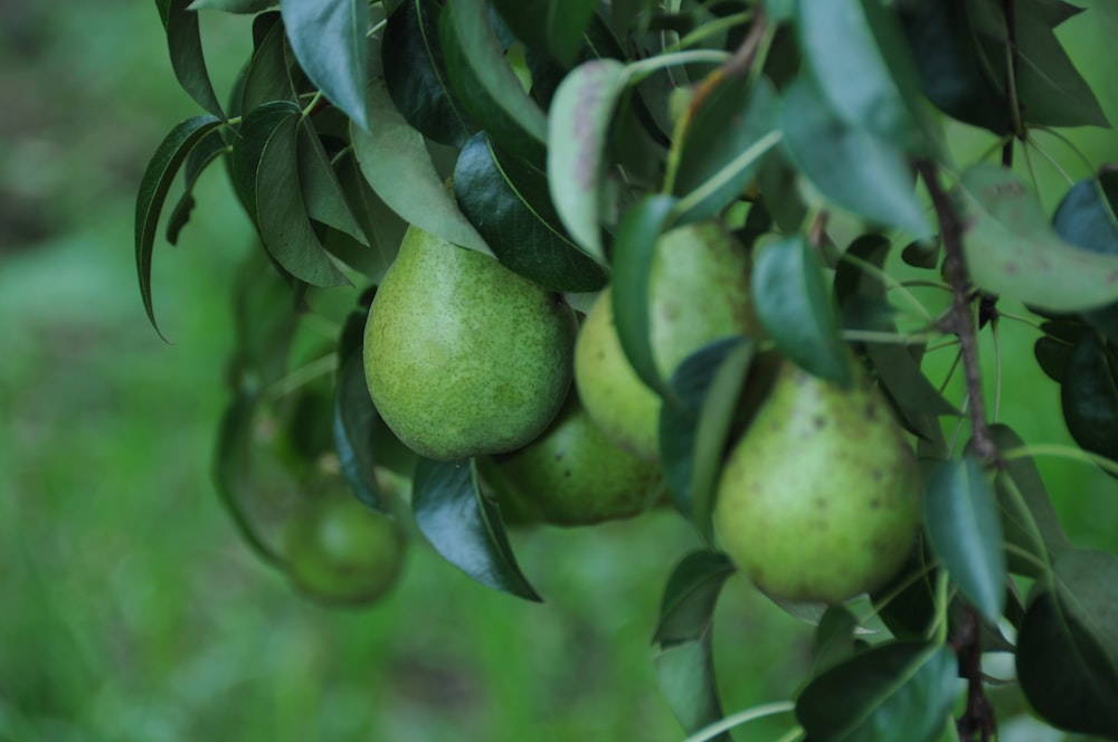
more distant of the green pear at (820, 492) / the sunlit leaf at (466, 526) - The sunlit leaf
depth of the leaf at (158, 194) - 29.3 in
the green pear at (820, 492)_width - 2.5 in
